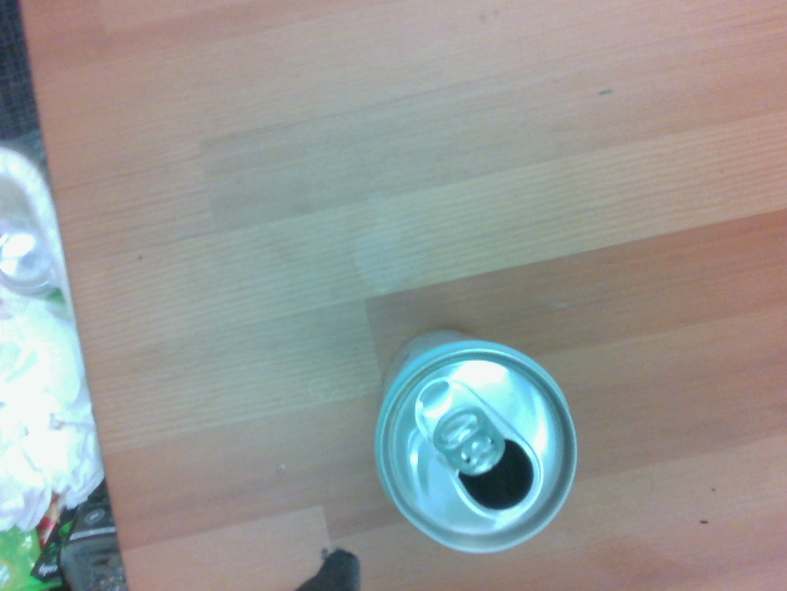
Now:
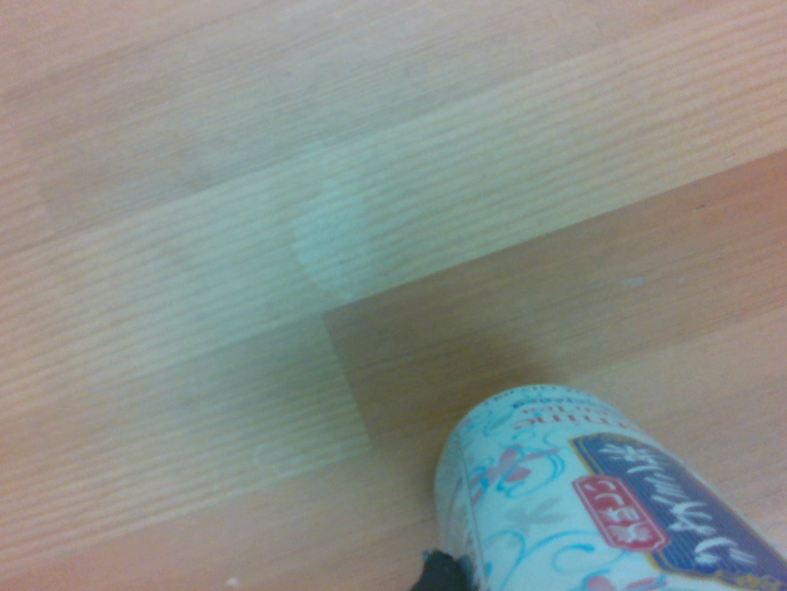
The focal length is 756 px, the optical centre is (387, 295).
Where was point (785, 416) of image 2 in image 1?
[651, 404]
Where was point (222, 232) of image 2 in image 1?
[312, 241]
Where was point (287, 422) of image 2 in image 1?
[335, 363]
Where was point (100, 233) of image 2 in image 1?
[240, 232]
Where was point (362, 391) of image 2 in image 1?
[384, 350]
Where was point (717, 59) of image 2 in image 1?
[629, 174]
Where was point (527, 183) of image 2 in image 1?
[502, 235]
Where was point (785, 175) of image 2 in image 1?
[665, 251]
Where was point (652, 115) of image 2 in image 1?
[584, 204]
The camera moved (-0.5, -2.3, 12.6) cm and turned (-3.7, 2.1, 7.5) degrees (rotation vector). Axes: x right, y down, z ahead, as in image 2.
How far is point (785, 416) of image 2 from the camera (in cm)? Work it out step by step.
Match in image 1: (651, 404)
Lens distortion: small
With the camera's turn undone = (651, 404) rotated by (3.7, -2.1, -7.5) degrees = (627, 321)
Disparity in x = 627 - 785 = -158 px
Pixels from centre = 627 - 387 = 240 px
Depth = (focal length * move right - pixels from centre * move ahead) / disparity = (756 * (-0.5) - 240 * 12.6) / (-158) = (-378 - 3024) / (-158) = -3402 / (-158) = 21.5 cm
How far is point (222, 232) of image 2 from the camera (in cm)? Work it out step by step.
Match in image 1: (312, 241)
Lens distortion: small
With the camera's turn undone = (312, 241) rotated by (3.7, -2.1, -7.5) degrees = (274, 204)
Disparity in x = 274 - 222 = 52 px
Pixels from centre = 274 - 387 = -113 px
Depth = (focal length * move right - pixels from centre * move ahead) / disparity = (756 * (-0.5) - (-113) * 12.6) / 52 = (-378 - (-1423.8)) / 52 = 1045.8 / 52 = 20.1 cm
